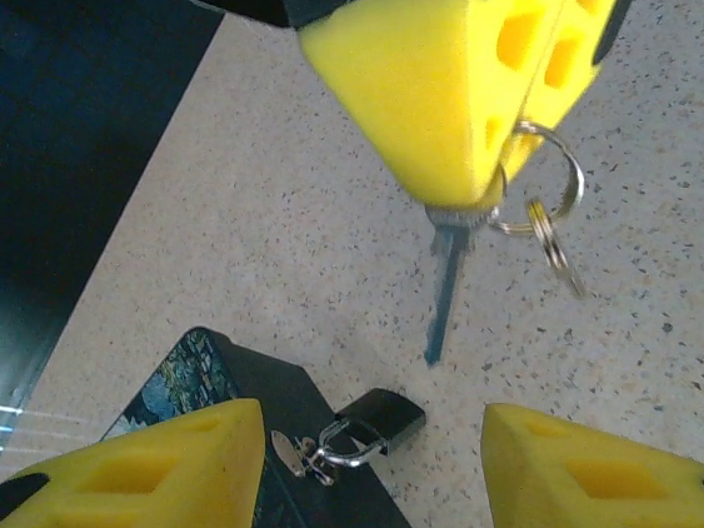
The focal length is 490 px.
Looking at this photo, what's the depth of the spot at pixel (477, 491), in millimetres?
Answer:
Approximately 205 mm.
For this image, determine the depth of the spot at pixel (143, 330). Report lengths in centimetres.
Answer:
Approximately 41 cm.
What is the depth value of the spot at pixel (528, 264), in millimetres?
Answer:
Approximately 229 mm.
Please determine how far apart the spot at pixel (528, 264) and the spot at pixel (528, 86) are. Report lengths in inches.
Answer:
Approximately 6 in.
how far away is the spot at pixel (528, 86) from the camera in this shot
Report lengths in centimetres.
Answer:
Approximately 8 cm.
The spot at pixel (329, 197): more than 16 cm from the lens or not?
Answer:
Yes.
